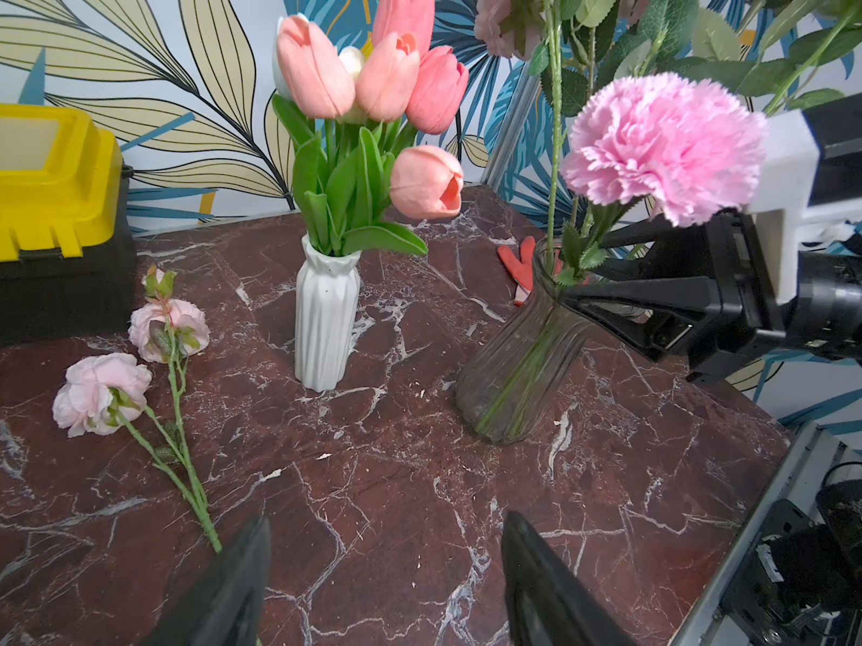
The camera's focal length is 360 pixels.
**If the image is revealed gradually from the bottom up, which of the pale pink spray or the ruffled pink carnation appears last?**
The ruffled pink carnation

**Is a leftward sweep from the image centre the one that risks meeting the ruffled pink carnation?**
No

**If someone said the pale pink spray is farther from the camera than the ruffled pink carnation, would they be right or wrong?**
Right

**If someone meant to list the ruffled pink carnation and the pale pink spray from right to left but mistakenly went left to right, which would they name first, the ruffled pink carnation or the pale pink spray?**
The pale pink spray

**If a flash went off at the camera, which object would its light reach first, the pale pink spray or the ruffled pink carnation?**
The ruffled pink carnation

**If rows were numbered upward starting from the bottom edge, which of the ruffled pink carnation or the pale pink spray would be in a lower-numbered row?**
The pale pink spray

